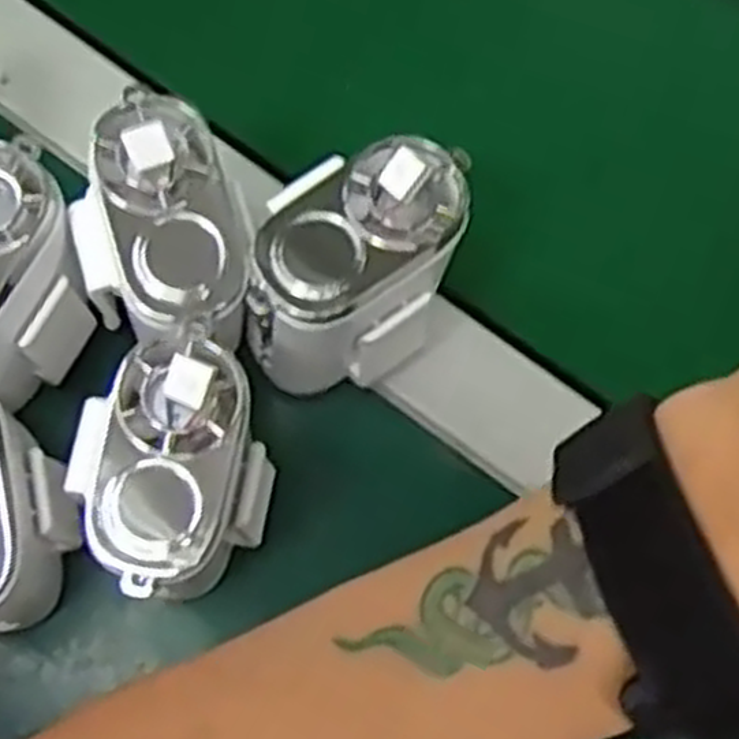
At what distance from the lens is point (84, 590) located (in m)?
0.36

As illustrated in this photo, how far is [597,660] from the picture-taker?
20.2 centimetres

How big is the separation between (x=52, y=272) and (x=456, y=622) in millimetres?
173

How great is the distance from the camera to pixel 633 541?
20.2cm

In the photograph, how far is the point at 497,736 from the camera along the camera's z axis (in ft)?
0.71

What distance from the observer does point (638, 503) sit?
0.667 feet

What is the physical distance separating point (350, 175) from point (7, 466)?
0.13 m

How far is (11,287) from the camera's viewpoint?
304 millimetres

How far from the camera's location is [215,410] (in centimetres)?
29.6

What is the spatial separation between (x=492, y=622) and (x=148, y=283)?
0.15 m

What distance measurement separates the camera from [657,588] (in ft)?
0.65

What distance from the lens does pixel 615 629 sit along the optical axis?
0.657 ft

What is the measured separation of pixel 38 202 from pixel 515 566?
0.18 m

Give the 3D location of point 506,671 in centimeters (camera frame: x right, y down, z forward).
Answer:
(2.6, 5.7, 20.9)

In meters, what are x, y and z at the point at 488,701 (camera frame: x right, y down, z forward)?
(0.023, 0.064, 0.211)

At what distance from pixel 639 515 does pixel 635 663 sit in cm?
2.6

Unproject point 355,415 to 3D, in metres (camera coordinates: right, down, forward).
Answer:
(-0.005, 0.016, 0.384)

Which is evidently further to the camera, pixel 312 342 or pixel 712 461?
pixel 312 342

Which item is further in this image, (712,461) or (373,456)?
(373,456)

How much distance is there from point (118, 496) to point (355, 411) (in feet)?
0.39
